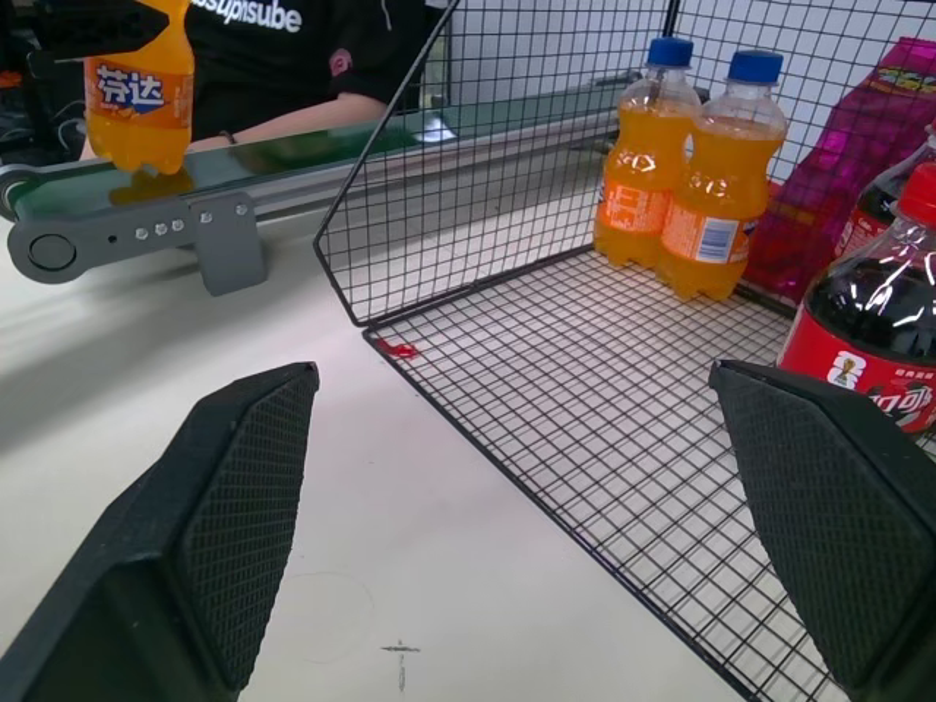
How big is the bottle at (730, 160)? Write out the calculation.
True span ≈ 15.7 cm
Edges: (692, 296), (761, 51)
Span in the image = √((761 - 692)² + (296 - 51)²) = 255 px
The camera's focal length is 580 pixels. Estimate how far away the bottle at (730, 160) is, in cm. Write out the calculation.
Distance = focal length × true span / span in the image = 580 × 15.7 / 255 = 35.7 cm
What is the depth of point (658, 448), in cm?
30.2
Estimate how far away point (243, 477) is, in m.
0.070
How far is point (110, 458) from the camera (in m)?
0.281
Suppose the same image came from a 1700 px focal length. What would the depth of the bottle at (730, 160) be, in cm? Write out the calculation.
Distance = focal length × true span / span in the image = 1700 × 15.7 / 255 = 104.7 cm
